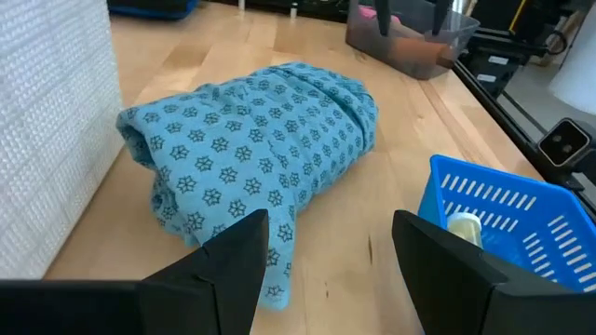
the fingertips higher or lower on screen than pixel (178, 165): Lower.
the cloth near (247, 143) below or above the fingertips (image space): Above.
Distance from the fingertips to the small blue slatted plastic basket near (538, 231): 24.9cm.
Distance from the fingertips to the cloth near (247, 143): 11.0cm.
